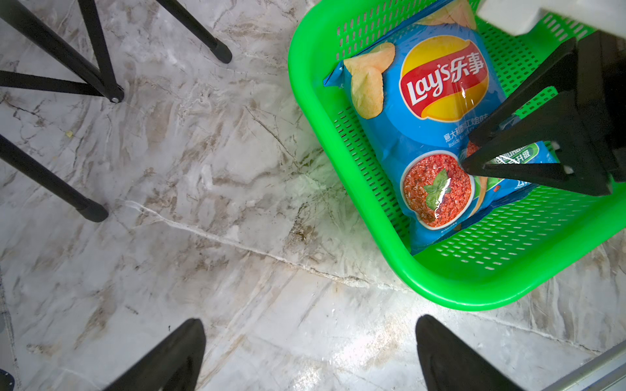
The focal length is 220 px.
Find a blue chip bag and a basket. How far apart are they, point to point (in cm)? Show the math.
Blue chip bag: at (420, 83), depth ~ 19.1 cm
Basket: at (474, 272), depth ~ 17.3 cm
Difference across the image ~ 15.3 cm
Depth difference = 19.1 - 17.3 = 1.8 cm
Total distance = sqrt(difference across the image**2 + depth difference**2) = sqrt(15.3**2 + 1.8**2) = 15.4 cm
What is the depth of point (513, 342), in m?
0.23
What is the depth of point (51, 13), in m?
0.30
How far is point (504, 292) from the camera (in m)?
0.15
